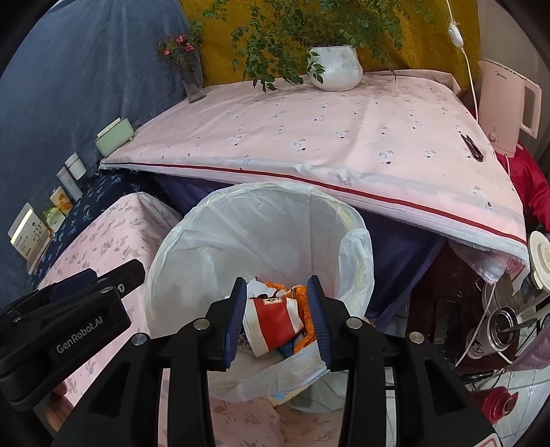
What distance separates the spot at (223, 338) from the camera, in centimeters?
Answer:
7.1 cm
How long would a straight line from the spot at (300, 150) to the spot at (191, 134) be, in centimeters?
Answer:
34.1 cm
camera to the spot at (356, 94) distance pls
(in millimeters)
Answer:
443 mm
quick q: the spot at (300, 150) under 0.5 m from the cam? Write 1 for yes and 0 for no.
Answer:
1
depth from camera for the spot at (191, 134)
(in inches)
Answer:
18.7 in
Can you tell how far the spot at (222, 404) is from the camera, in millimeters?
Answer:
161 mm
